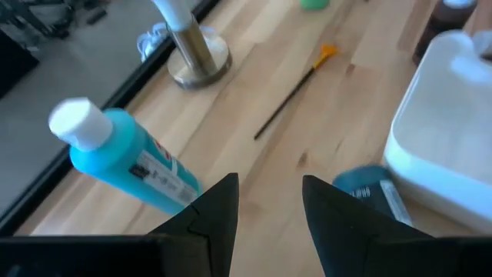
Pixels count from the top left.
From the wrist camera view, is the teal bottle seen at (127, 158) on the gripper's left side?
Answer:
Yes
